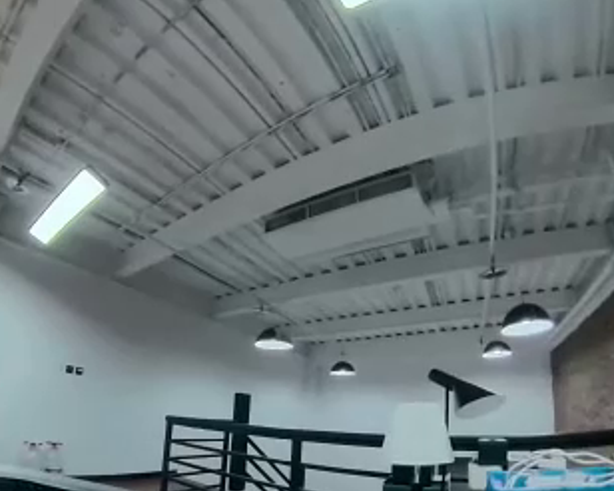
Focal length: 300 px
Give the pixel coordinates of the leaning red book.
I don't see any leaning red book in this image.
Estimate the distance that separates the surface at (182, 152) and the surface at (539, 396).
Just about 18.0 ft.
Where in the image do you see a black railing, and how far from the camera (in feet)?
(298, 460), 5.1 ft
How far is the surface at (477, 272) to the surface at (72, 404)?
They're about 16.3 ft apart.
